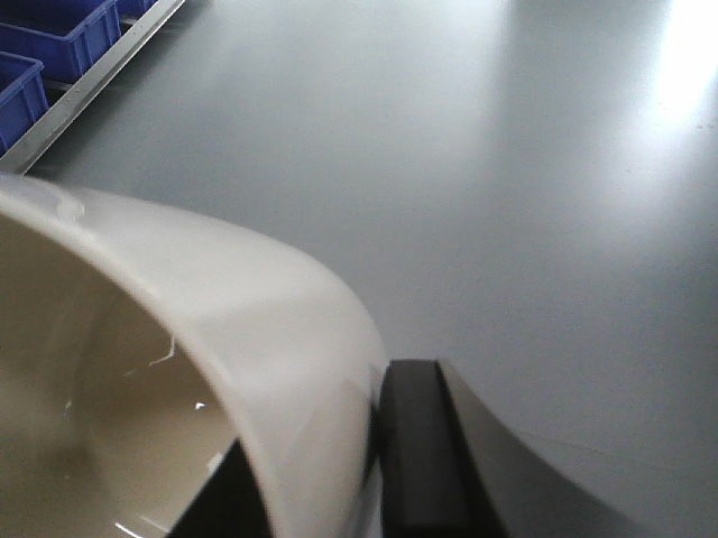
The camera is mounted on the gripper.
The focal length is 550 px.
Operator: What's the depth to the white bin located at <223, 303> in m?
Robot: Approximately 0.08 m.
Operator: Tell me the distance from the camera to pixel <710, 212>. [m]
Robot: That's 1.46 m.
Operator: Could you estimate how far pixel <21, 196> is from the camera in m?
Robot: The camera is 0.09 m from pixel <21, 196>.
Operator: What is the depth value of pixel <156, 96> in m?
Robot: Looks like 2.22 m.
Operator: Pixel <433, 445> is how far from the camera in m?
Robot: I'd say 0.09 m.
Operator: How far from the camera would you say pixel <284, 113> is in m?
Robot: About 2.01 m.
Operator: Which is the more faraway one, pixel <596, 270> or pixel <35, 251>?
Robot: That's pixel <596, 270>.
